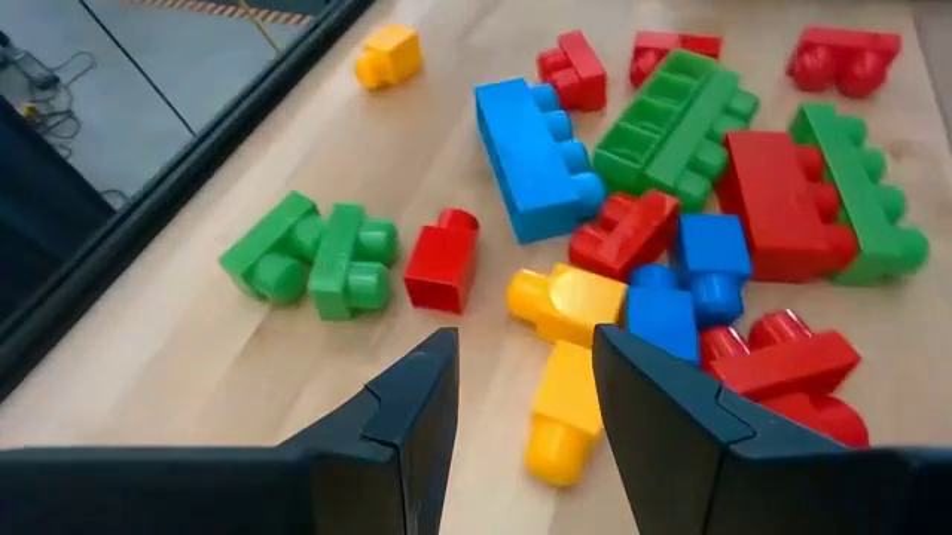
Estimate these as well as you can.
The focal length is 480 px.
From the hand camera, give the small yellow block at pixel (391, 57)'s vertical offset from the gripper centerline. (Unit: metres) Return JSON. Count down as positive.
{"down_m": -0.088}

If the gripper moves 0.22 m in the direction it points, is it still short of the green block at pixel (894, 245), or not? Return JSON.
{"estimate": false}

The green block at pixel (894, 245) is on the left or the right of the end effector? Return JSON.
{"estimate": "right"}

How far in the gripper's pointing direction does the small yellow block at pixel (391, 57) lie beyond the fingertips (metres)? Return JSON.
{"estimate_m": 0.337}

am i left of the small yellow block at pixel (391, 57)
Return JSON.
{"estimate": false}

